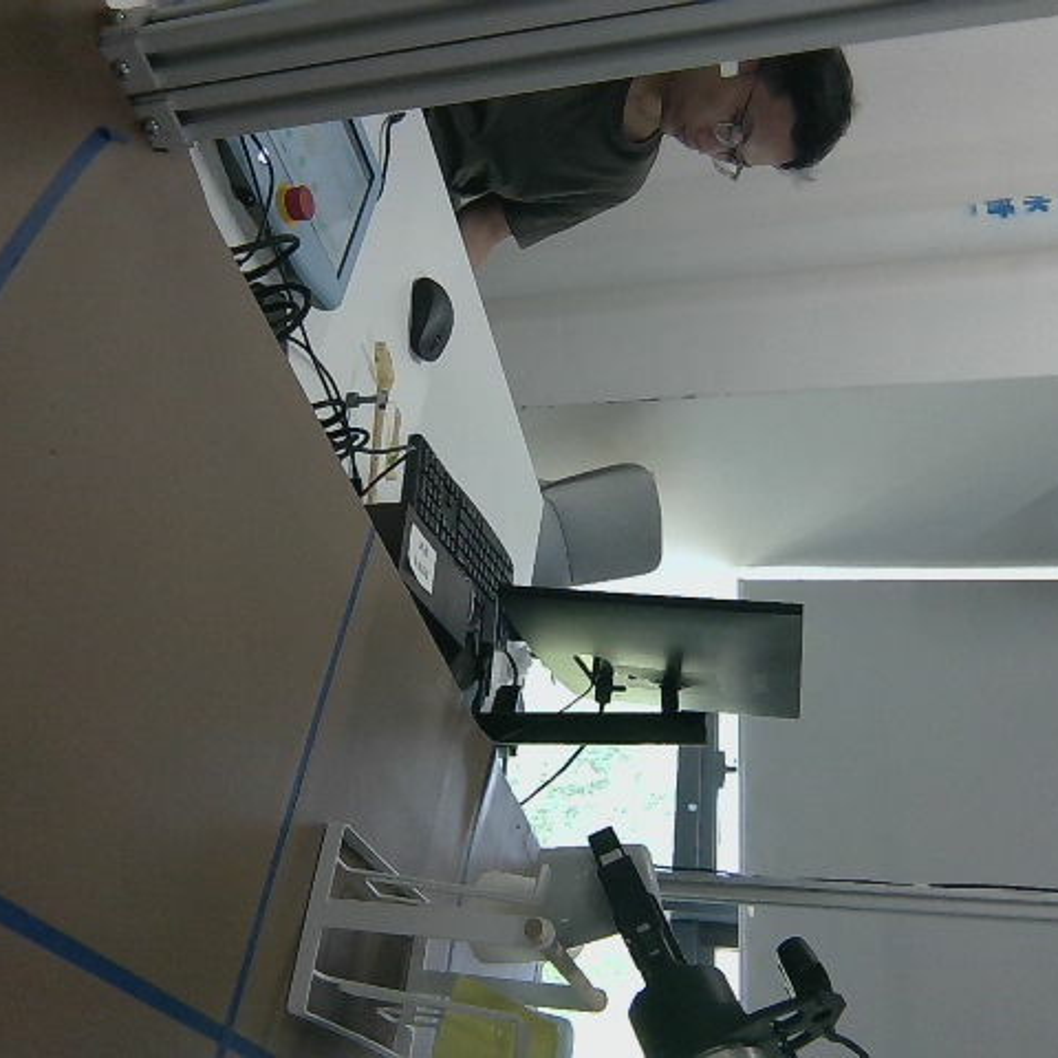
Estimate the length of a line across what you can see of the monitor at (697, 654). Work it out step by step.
True size: about 31.6 cm
Endpoints: (526, 644), (801, 661)
Apparent size = sqrt((801 - 526)^2 + (661 - 644)^2) = 276 px
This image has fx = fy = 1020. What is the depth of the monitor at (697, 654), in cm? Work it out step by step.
Depth = focal length * true size / apparent size = 1020 * 31.6 / 276 = 116.8 cm
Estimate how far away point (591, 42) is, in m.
0.481
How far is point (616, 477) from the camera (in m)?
2.363
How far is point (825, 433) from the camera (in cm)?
242.9
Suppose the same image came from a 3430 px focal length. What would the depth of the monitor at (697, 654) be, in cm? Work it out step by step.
Depth = focal length * true size / apparent size = 3430 * 31.6 / 276 = 392.7 cm
